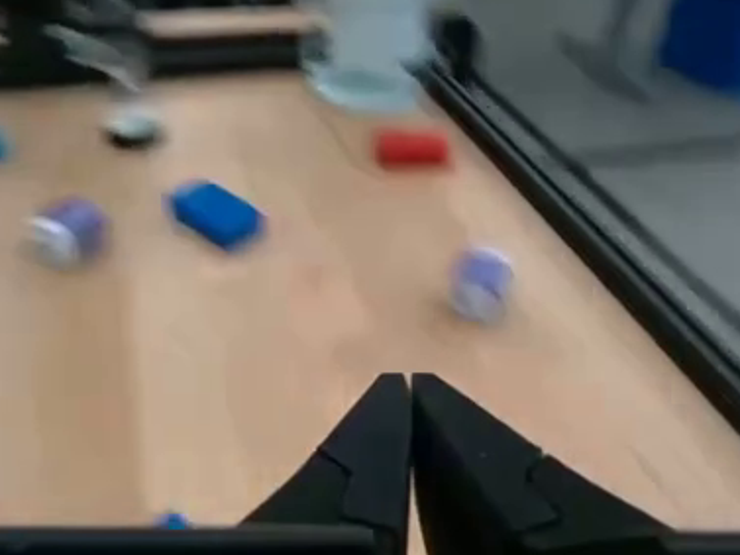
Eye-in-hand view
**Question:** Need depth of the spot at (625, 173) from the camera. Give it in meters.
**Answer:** Approx. 2.244 meters.

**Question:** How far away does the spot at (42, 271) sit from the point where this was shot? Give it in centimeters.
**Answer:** Approx. 39.2 centimeters.

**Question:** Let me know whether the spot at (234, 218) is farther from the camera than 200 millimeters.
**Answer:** Yes.

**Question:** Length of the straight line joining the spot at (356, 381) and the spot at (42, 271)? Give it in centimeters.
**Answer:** Approx. 21.3 centimeters.

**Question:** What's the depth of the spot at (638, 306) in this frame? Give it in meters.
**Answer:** Approx. 0.403 meters.

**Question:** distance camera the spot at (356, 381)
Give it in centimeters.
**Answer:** Approx. 34.7 centimeters.

